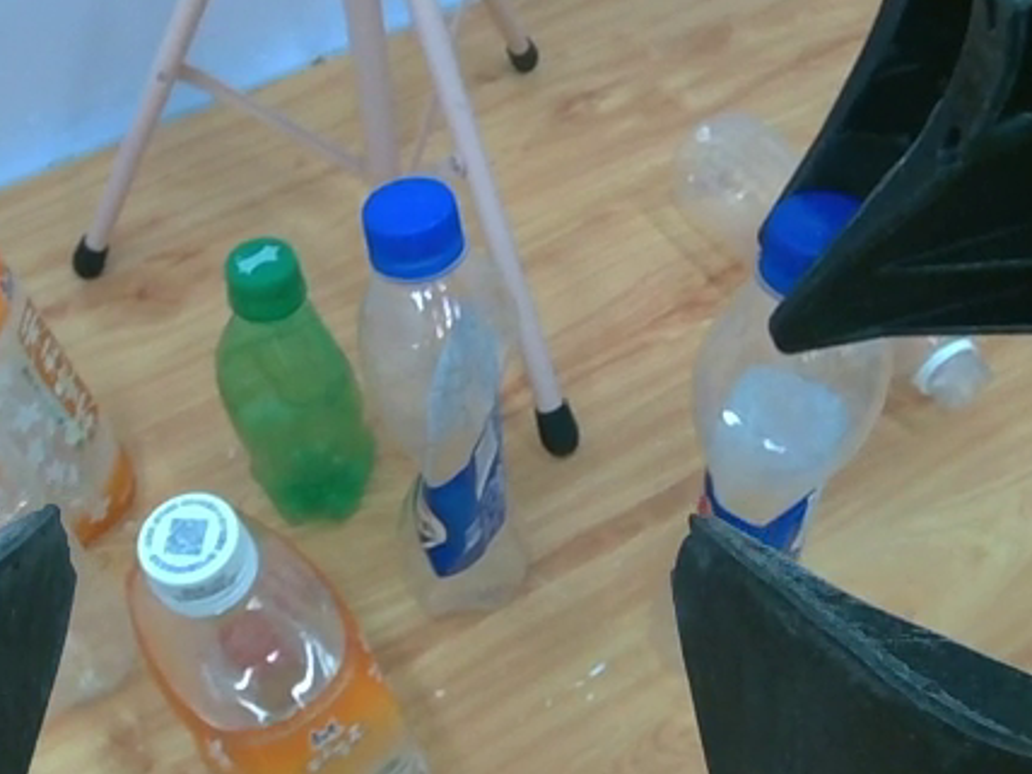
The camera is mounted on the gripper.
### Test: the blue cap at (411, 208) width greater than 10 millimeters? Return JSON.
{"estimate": true}

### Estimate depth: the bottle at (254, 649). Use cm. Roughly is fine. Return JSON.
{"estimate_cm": 31}

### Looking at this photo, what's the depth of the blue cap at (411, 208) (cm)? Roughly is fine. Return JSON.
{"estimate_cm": 32}

